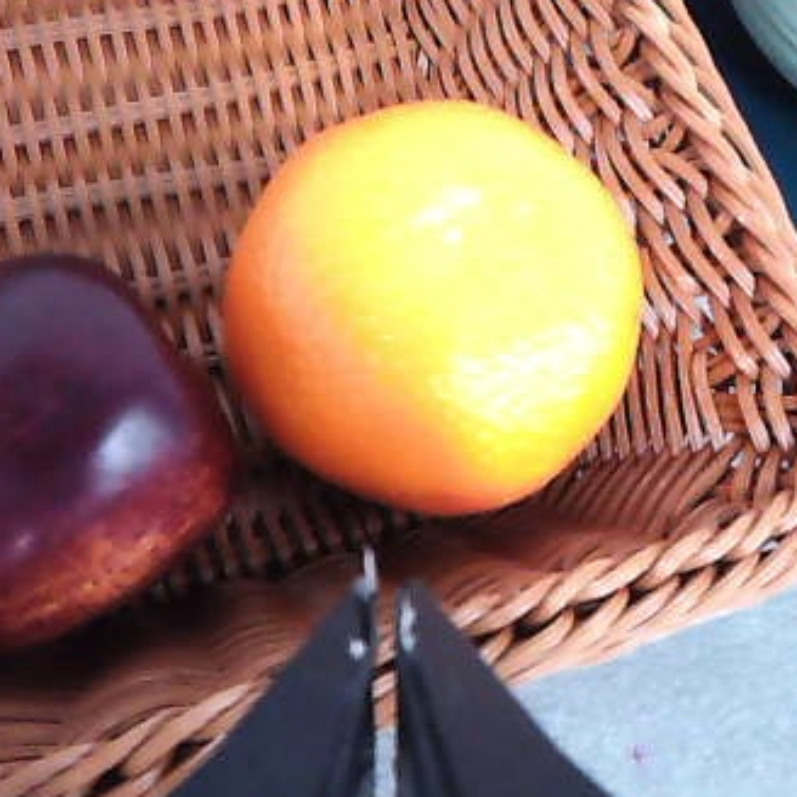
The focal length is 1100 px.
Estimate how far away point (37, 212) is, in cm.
24.0
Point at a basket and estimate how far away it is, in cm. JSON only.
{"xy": [69, 49], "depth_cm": 25.5}
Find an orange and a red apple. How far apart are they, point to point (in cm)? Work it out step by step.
Orange: at (431, 295), depth ~ 18.0 cm
Red apple: at (15, 462), depth ~ 16.3 cm
Gap across the image ~ 6.7 cm
Depth gap = 18.0 - 16.3 = 1.7 cm
Total distance = sqrt(gap across the image**2 + depth gap**2) = sqrt(6.7**2 + 1.7**2) = 6.9 cm
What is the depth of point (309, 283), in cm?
18.5
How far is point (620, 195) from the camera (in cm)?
22.3
